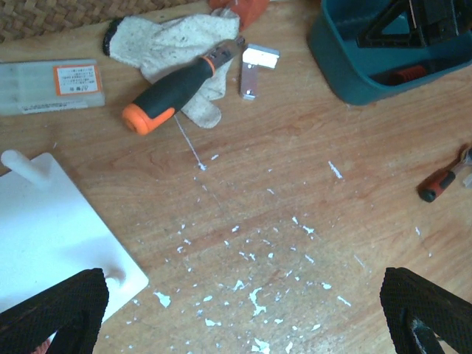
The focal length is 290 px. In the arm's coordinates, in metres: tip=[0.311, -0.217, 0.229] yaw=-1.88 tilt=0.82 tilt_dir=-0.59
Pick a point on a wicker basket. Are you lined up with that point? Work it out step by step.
Wicker basket: at (23, 18)
Spot straight below the gripper: (185, 281)
Offset right in the image ≈ -0.177 m
Offset up in the image ≈ 0.246 m
Image right, in the arm's axes = (cos(yaw), sin(yaw)) = (cos(-1.88), sin(-1.88)) = (-0.304, -0.953)
Image up, in the arm's axes = (-sin(yaw), cos(yaw)) = (0.953, -0.304)
Move = offset right × image right + offset up × image up = -0.177 × (-0.304, -0.953) + 0.246 × (0.953, -0.304) = (0.288, 0.094) m
Target = tip + move = (0.311, -0.217) + (0.288, 0.094) = (0.599, -0.123) m
Distance to move = √(0.288² + 0.094²) = 0.303 m
Lined up (within 0.02 m)? 0.303 ≥ 0.02, so no
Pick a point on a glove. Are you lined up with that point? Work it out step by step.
Glove: at (155, 48)
Spot straight below the gripper: (185, 281)
Offset right in the image ≈ -0.054 m
Offset up in the image ≈ 0.260 m
Image right, in the arm's axes = (cos(yaw), sin(yaw)) = (cos(-1.88), sin(-1.88)) = (-0.304, -0.953)
Image up, in the arm's axes = (-sin(yaw), cos(yaw)) = (0.953, -0.304)
Move = offset right × image right + offset up × image up = -0.054 × (-0.304, -0.953) + 0.260 × (0.953, -0.304) = (0.264, -0.028) m
Target = tip + move = (0.311, -0.217) + (0.264, -0.028) = (0.575, -0.245) m
Distance to move = √(0.264² + (-0.028)²) = 0.265 m
Lined up (within 0.02 m)? 0.265 ≥ 0.02, so no
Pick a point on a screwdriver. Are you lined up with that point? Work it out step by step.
Screwdriver: at (167, 95)
Spot straight below the gripper: (185, 281)
Offset right in the image ≈ -0.033 m
Offset up in the image ≈ 0.180 m
Image right, in the arm's axes = (cos(yaw), sin(yaw)) = (cos(-1.88), sin(-1.88)) = (-0.304, -0.953)
Image up, in the arm's axes = (-sin(yaw), cos(yaw)) = (0.953, -0.304)
Move = offset right × image right + offset up × image up = -0.033 × (-0.304, -0.953) + 0.180 × (0.953, -0.304) = (0.182, -0.023) m
Target = tip + move = (0.311, -0.217) + (0.182, -0.023) = (0.493, -0.240) m
Distance to move = √(0.182² + (-0.023)²) = 0.183 m
Lined up (within 0.02 m)? 0.183 ≥ 0.02, so no
